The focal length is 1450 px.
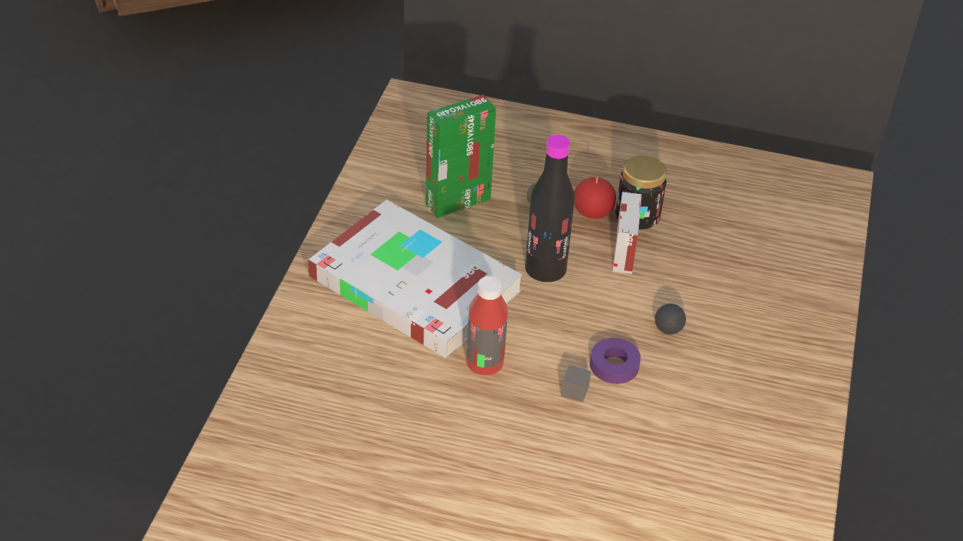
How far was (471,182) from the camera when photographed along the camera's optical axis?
2.134 metres

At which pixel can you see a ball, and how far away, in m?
[670, 318], 1.962 m

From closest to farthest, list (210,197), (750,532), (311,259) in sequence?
(750,532) → (311,259) → (210,197)

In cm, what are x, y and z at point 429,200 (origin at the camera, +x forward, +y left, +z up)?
(214.8, 7.7, 10.3)

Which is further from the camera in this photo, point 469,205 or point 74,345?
point 74,345

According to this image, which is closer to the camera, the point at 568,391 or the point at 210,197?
the point at 568,391

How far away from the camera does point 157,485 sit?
2553mm

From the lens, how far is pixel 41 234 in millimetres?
3012

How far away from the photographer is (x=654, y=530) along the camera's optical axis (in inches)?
68.89

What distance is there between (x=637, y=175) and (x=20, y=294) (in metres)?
1.405

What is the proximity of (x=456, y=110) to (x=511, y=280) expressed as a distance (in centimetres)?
25.8

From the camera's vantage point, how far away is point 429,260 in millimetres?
2033

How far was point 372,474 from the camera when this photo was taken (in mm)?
1793

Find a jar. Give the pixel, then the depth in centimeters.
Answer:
(645, 184), 208.3 centimeters

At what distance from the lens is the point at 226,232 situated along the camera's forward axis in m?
3.040

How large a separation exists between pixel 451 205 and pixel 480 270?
162mm

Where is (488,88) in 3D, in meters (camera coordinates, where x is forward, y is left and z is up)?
(2.491, -0.012, 0.315)

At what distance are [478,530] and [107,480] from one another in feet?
3.446

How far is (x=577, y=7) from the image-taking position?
91.95 inches
